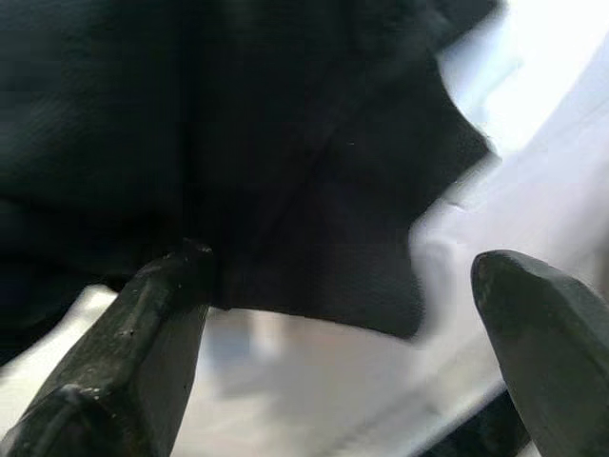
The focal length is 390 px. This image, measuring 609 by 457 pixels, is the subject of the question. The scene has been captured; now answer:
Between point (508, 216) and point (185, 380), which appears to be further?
point (508, 216)

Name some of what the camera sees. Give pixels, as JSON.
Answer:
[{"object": "black garment", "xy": [247, 144]}]

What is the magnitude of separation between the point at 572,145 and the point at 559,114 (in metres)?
0.01

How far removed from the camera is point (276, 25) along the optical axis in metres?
0.09

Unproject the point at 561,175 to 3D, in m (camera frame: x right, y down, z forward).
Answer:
(0.116, -0.024, 0.176)

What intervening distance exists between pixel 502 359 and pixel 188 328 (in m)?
0.07

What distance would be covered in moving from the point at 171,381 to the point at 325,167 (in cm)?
6.6

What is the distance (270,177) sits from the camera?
101mm

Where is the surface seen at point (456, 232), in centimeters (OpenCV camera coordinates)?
(6.3, 0.2, 16.5)

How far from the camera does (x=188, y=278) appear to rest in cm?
7.8

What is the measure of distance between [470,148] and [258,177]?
3.37 inches

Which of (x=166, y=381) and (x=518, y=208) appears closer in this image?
(x=166, y=381)

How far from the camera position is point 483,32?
6.17 inches

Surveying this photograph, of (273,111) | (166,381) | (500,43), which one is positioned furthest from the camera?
(500,43)

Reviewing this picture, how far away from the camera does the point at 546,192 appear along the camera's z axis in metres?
0.18

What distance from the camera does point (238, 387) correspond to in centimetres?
15.4

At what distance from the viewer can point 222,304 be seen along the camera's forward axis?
110mm

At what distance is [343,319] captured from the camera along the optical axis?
0.12m
